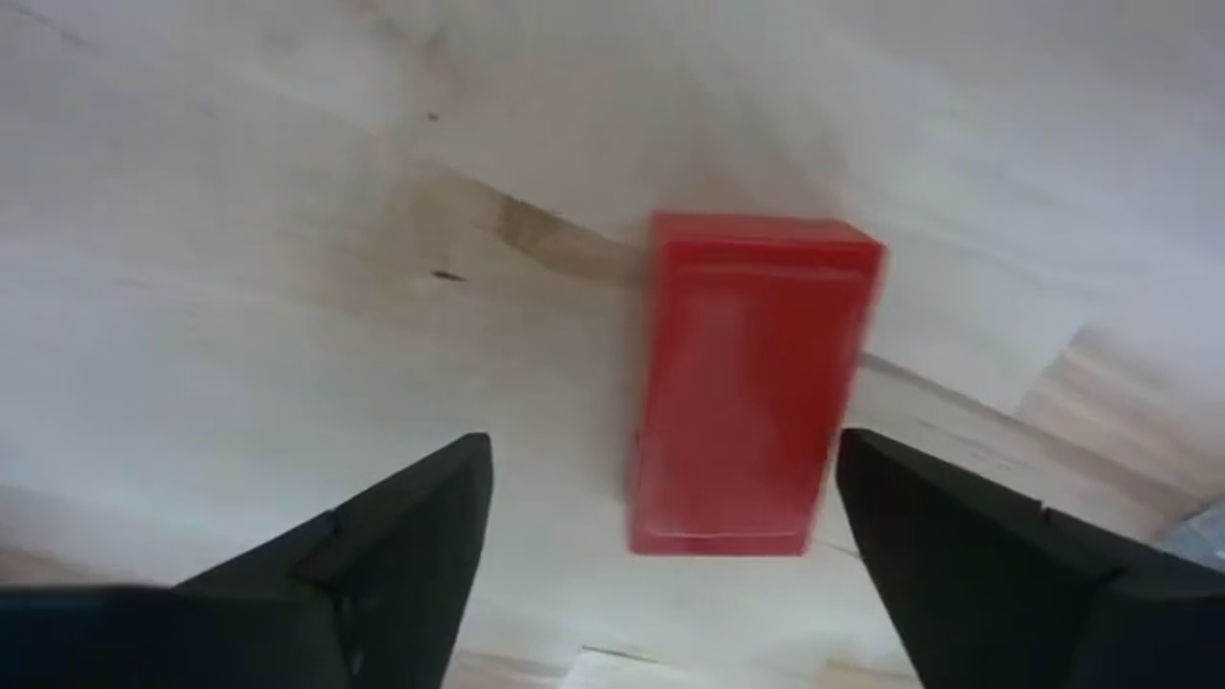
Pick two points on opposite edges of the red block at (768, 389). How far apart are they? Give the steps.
True span ≈ 3.5 cm
Edges: (645, 379), (848, 396)
Span in pixels = √((848 - 645)² + (396 - 379)²) = 204 px
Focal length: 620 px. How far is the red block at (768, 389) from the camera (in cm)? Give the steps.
Distance = focal length · true span / span in pixels = 620 · 3.5 / 204 = 10.6 cm
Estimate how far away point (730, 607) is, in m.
0.16
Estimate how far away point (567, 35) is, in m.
0.09
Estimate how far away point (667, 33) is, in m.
0.10
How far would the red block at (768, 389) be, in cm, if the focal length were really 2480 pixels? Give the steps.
Distance = focal length · true span / span in pixels = 2480 · 3.5 / 204 = 42.5 cm
